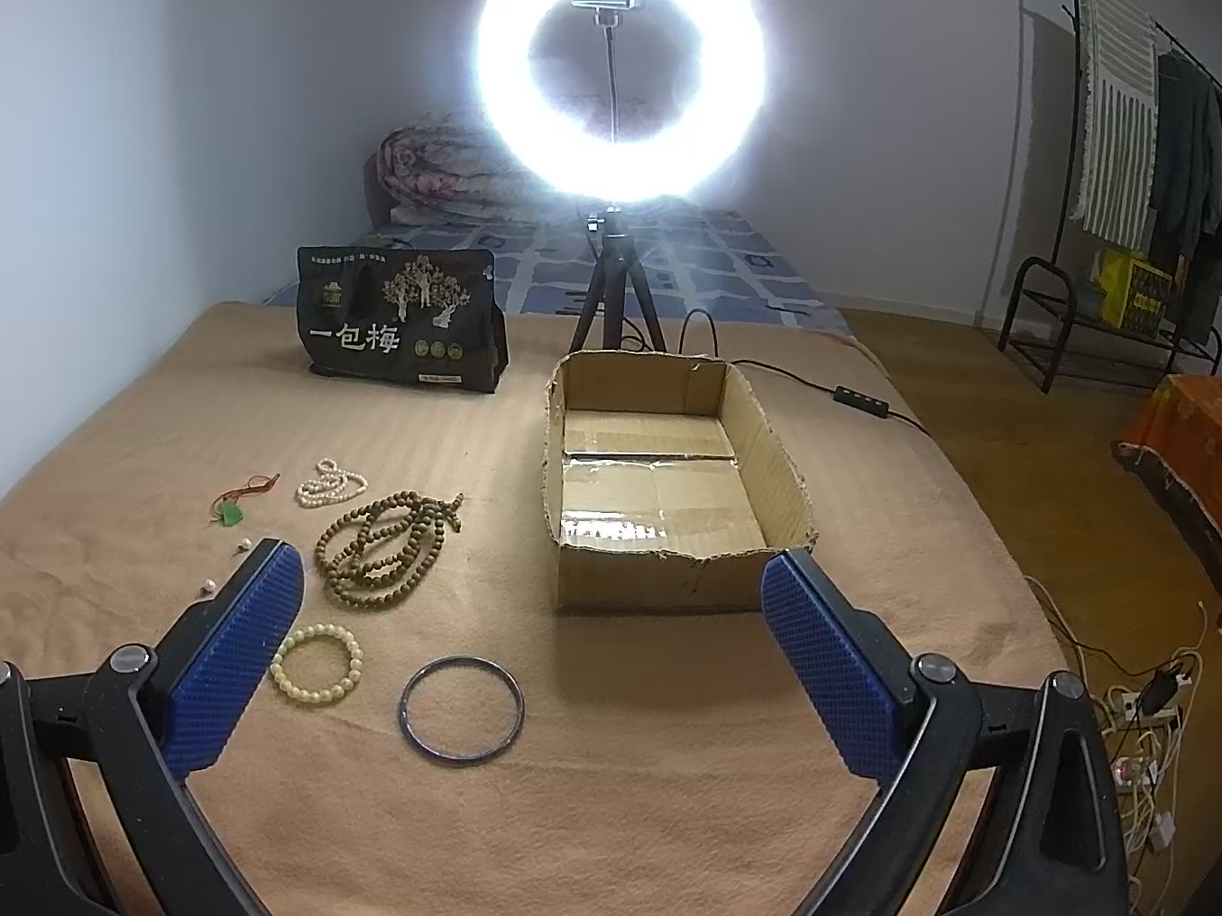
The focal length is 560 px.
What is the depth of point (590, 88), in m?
0.482
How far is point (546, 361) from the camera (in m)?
0.656
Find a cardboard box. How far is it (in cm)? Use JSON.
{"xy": [670, 486], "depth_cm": 44.1}
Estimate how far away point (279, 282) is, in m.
0.974
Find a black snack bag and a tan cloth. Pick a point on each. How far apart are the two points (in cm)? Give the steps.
Black snack bag: pixel (395, 315), depth ≈ 58.2 cm
Tan cloth: pixel (670, 783), depth ≈ 22.8 cm
Offset in the image plane ≈ 35.6 cm
Depth offset = 58.2 − 22.8 = 35.4 cm
Total distance = √(offset in the image plane² + depth offset²) = √(35.6² + 35.4²) = 50.2 cm
